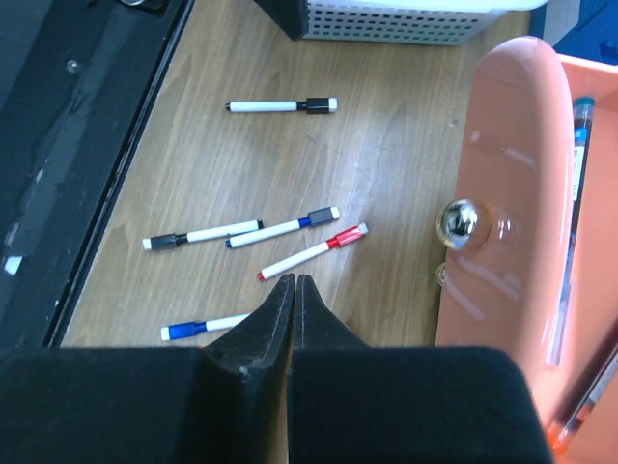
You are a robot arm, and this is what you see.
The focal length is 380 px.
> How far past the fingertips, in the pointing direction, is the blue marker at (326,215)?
16.6 centimeters
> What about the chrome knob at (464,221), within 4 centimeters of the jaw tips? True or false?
False
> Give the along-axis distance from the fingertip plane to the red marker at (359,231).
15.1 centimeters
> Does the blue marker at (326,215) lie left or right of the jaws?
Right
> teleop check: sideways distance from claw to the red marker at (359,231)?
Right by 5.2 centimeters
